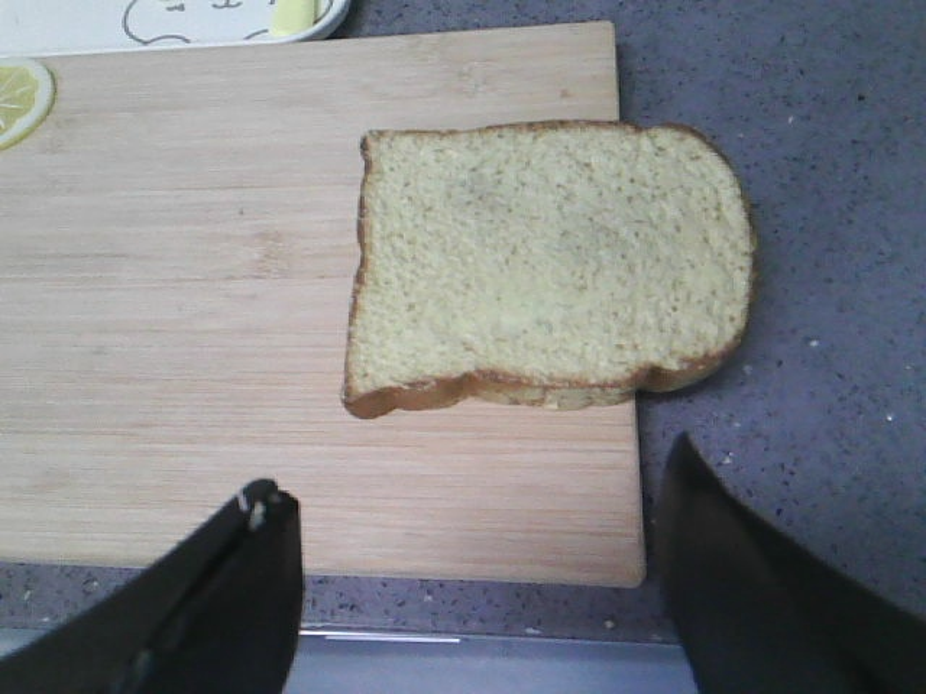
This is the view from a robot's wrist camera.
**Question:** What left-right and up-down translation of the end effector aligns it with the bread, leaving depth alone, in mm?
**Answer:** right: 32 mm / up: 5 mm

**Question:** What left-right and up-down translation of the end effector aligns it with the white tray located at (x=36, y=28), leaving depth alone, in mm?
**Answer:** left: 236 mm / up: 88 mm

**Question:** What left-right and up-down translation of the end effector aligns it with the lime located at (x=26, y=86), leaving depth alone, in mm?
**Answer:** left: 213 mm / up: 60 mm

**Question:** How far is the white tray beyond where the jaws currently end, along the gripper axis, in mm?
**Answer:** 326 mm

**Question:** tcp to the lime located at (x=26, y=86) along the approach axis, how far
In mm, please.
**Answer:** 266 mm

